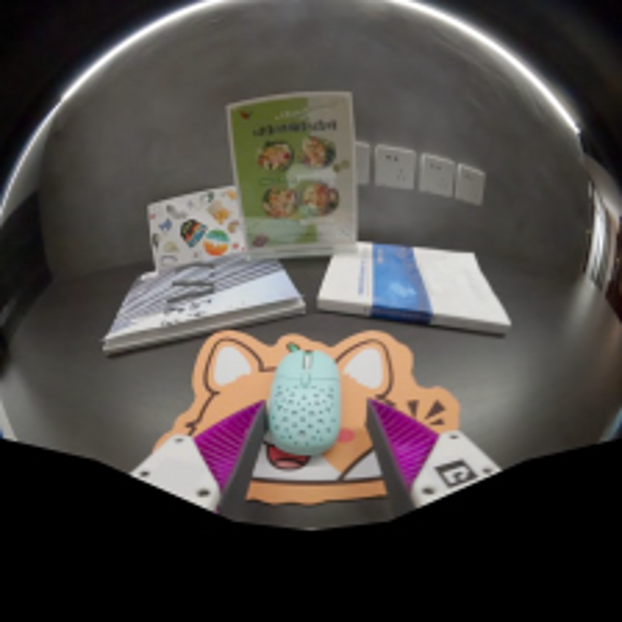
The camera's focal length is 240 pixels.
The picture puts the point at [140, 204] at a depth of 420 mm.
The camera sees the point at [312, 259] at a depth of 464 mm.
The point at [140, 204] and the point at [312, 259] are 434 mm apart.
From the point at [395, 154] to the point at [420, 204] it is 127 mm.
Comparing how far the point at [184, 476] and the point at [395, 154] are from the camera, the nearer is the point at [184, 476].
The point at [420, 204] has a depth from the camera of 461 mm.
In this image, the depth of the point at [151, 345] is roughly 270 mm.
